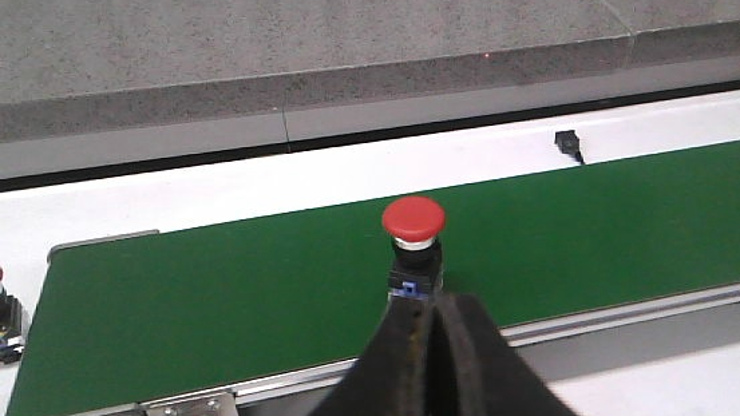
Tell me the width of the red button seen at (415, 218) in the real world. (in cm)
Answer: Approximately 3.9 centimeters
